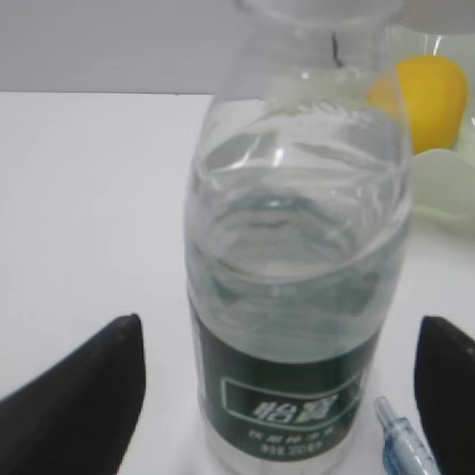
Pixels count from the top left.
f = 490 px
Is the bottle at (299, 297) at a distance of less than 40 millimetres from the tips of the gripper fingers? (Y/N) Y
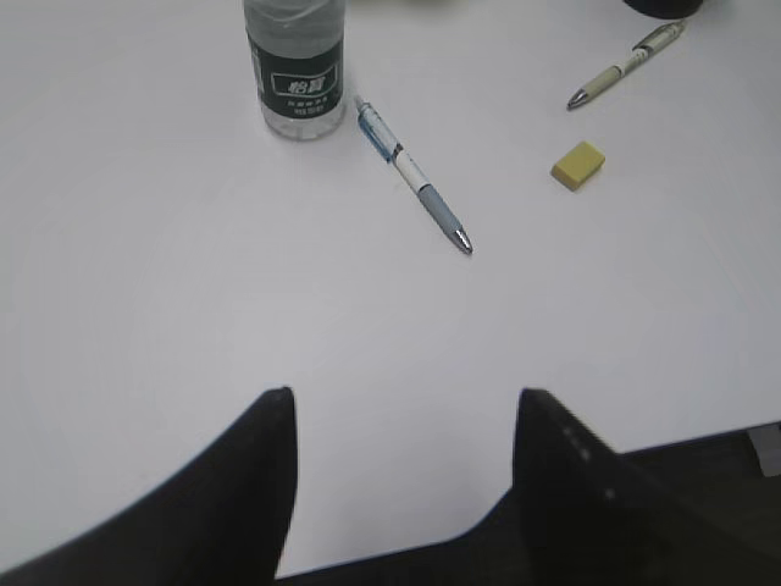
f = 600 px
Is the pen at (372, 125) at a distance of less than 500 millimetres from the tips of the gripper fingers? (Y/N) Y
